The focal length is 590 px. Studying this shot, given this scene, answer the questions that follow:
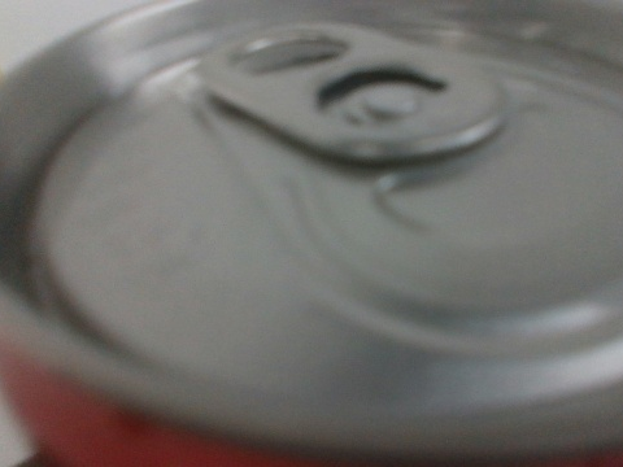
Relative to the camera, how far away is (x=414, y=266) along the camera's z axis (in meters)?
0.22

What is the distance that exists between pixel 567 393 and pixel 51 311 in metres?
0.18

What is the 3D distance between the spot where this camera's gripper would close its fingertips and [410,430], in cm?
4.4

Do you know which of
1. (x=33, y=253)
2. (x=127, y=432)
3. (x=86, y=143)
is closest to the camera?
(x=127, y=432)

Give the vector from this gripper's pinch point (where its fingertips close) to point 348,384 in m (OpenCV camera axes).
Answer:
(0.000, 0.017, 0.069)

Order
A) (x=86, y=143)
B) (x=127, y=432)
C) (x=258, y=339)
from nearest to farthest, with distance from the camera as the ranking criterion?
(x=127, y=432) < (x=258, y=339) < (x=86, y=143)

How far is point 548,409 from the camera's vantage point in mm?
89

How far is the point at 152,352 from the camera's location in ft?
0.64

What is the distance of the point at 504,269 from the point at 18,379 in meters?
0.18

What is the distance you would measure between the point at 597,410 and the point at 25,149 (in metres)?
0.23

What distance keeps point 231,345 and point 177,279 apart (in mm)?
35

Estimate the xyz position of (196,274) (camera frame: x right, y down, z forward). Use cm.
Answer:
(-4.2, 1.5, 21.8)

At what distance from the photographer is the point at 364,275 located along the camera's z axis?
21.8 cm

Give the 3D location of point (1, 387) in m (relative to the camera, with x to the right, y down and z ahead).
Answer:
(-0.106, 0.053, 0.211)

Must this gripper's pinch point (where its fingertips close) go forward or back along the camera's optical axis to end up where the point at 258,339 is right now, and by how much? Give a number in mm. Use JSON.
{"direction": "forward", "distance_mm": 81}

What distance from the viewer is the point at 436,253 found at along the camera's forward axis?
228mm

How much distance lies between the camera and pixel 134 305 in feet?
0.68

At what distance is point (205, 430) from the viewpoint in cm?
9.6

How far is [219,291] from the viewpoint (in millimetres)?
213

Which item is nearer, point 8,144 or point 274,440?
point 274,440

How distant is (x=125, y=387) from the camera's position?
17.6 centimetres

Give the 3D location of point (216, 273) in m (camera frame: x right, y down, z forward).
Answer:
(-0.035, 0.015, 0.218)

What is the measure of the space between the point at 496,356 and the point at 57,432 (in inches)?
5.56

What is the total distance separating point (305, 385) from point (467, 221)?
0.10 meters

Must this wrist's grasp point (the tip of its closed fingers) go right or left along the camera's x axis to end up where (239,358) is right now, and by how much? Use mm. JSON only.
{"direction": "left", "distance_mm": 36}

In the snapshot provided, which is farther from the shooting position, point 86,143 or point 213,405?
point 86,143

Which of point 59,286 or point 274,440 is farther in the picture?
point 59,286
